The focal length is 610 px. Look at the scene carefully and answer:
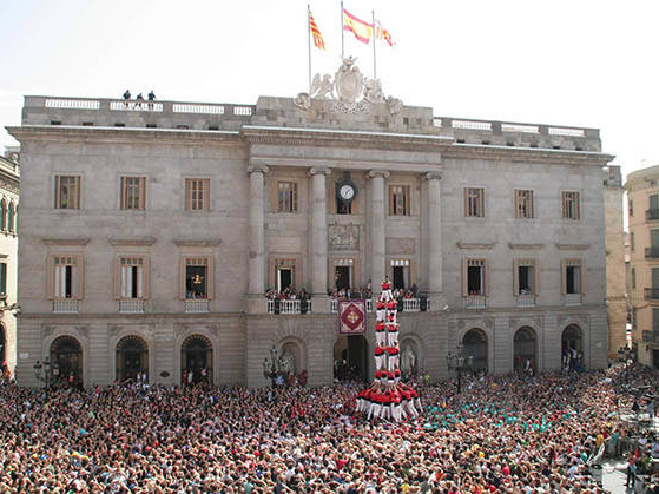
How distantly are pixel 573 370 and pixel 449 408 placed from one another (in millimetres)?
17733

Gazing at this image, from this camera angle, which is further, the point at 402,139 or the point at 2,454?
the point at 402,139

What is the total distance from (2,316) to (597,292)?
44475 mm

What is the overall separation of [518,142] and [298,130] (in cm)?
1665

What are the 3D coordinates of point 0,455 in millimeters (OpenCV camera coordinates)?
(-10532, 6681, 19434)

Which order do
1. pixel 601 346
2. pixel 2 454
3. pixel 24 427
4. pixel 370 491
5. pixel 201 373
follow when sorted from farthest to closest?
pixel 601 346
pixel 201 373
pixel 24 427
pixel 2 454
pixel 370 491

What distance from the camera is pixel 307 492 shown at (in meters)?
16.0

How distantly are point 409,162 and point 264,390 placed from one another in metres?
17.2

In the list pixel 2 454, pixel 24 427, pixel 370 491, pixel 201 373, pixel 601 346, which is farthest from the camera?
pixel 601 346

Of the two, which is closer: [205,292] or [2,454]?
[2,454]

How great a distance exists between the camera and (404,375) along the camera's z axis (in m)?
38.0

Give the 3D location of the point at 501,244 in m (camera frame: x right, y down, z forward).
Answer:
(12.08, -0.17, 42.78)

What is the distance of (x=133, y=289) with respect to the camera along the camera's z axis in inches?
1468

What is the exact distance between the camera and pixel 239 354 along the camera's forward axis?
125ft

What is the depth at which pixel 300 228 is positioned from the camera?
129 feet

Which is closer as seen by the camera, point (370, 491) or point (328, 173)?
point (370, 491)

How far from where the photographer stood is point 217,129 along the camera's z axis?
1525 inches

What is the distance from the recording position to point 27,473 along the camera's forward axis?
1707 centimetres

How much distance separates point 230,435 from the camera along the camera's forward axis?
22951mm

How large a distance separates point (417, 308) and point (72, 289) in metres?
21.3

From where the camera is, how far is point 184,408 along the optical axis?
91.9ft

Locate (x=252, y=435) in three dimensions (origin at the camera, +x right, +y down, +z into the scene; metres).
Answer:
(-2.92, 7.18, 23.14)

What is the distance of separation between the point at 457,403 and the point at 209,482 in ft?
55.1
